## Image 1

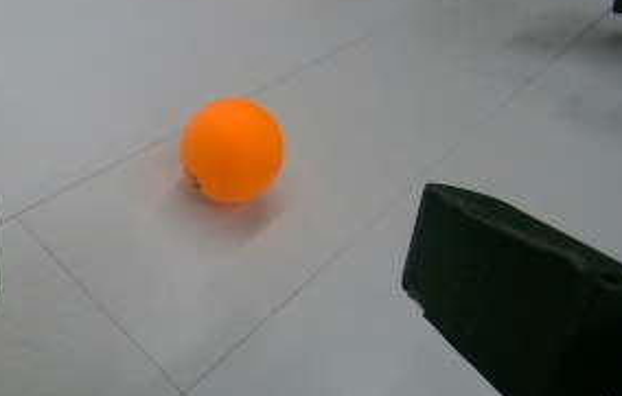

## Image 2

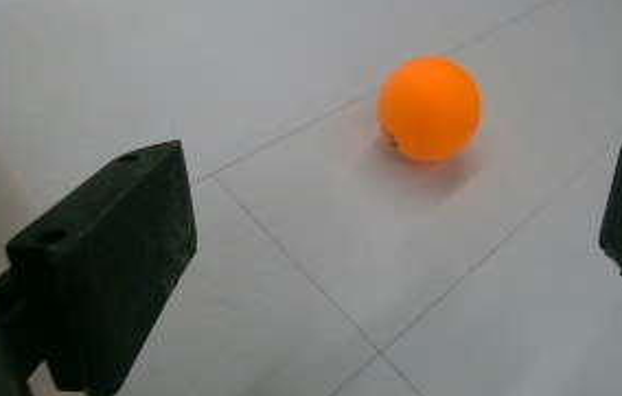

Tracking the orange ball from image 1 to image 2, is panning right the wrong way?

no

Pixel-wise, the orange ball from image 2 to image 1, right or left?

left

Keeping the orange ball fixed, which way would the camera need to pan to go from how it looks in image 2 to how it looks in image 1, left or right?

right

